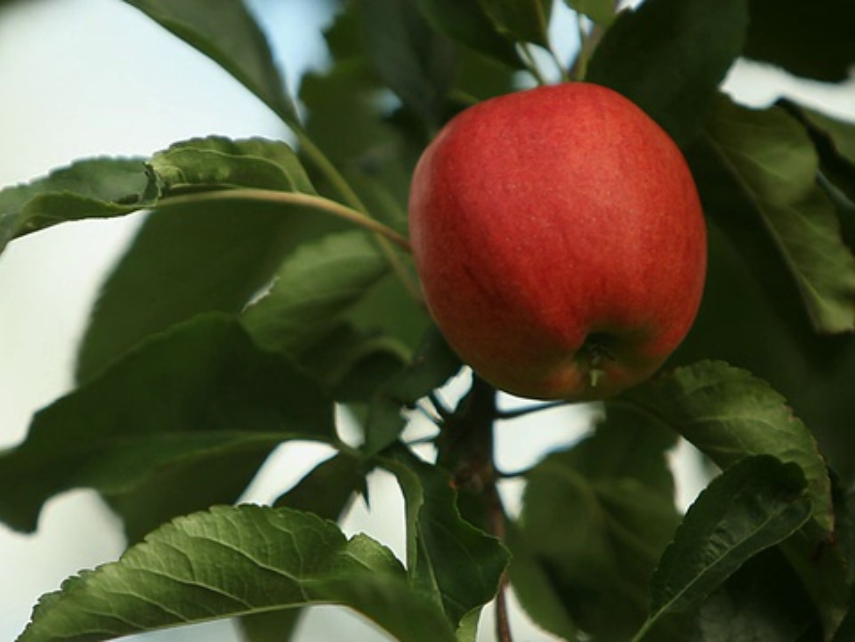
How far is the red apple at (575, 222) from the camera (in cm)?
172.9
